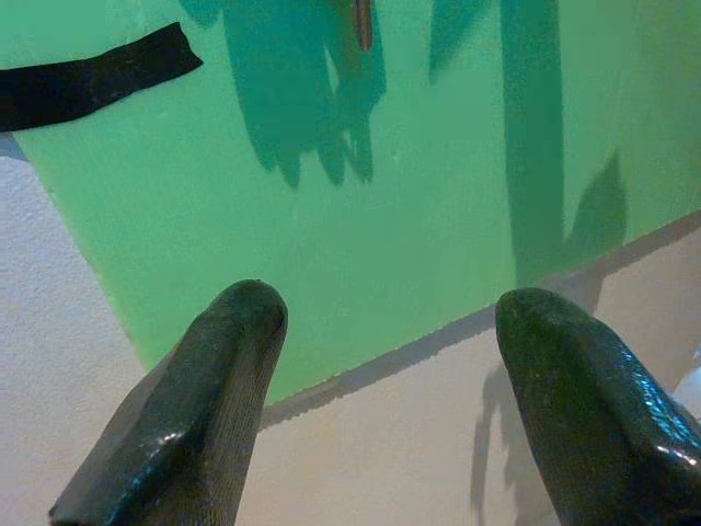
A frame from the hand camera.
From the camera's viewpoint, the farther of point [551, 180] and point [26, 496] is point [551, 180].
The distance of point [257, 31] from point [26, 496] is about 24.0 centimeters.
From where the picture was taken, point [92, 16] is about 14.1 centimeters away.
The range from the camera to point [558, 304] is 8.5 centimeters.
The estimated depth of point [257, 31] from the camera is 16.1 centimeters.
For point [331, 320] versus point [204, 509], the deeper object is point [331, 320].
